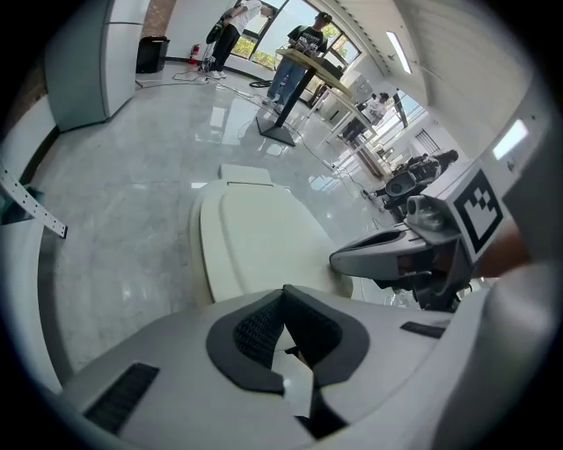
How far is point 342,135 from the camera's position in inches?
105.03

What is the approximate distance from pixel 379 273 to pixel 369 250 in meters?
0.02

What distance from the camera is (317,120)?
258.2cm

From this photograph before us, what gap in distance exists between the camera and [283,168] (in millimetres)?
976

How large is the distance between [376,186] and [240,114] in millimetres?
2855

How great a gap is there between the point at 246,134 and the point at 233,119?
245 mm

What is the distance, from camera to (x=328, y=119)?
3568 mm

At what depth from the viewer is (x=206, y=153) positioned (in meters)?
0.67

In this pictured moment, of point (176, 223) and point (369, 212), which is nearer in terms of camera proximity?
point (176, 223)

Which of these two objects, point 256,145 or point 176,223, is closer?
point 176,223

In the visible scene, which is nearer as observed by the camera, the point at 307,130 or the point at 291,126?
the point at 291,126

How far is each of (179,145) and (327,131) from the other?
2963 millimetres

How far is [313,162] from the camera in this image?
1.30 metres

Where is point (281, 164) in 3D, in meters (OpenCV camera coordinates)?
(-0.007, -0.457, 0.987)

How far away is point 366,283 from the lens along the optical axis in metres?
0.90

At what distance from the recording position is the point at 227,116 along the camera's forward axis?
94.6cm

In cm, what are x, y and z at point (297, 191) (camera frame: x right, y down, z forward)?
(10.8, -23.3, 94.2)

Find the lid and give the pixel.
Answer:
[256, 238]
